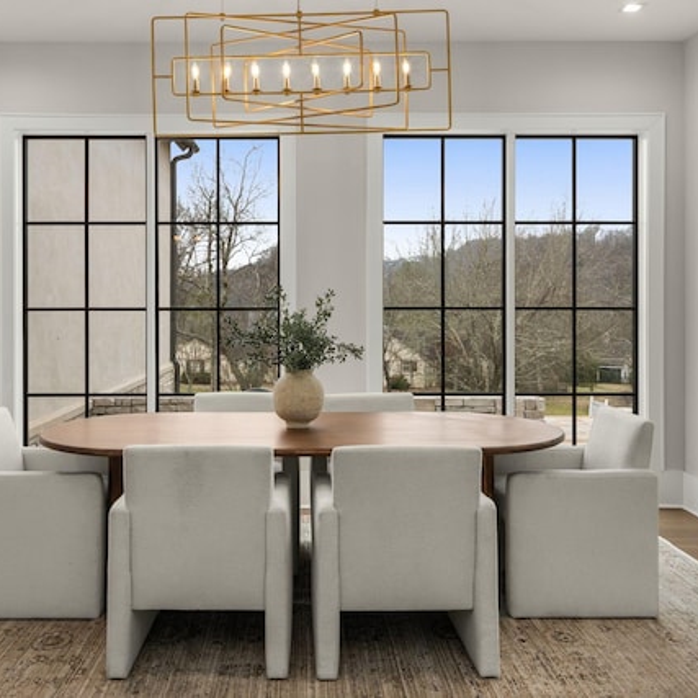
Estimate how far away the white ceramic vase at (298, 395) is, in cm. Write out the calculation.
Endpoints: (299, 370), (299, 428)
Real size ~ 24.0 cm
Size in the image = 428 - 370 = 58 px
Focal length ~ 840 px
Depth = focal length * real size / size in the image = 840 * 24.0 / 58 = 347.6 cm
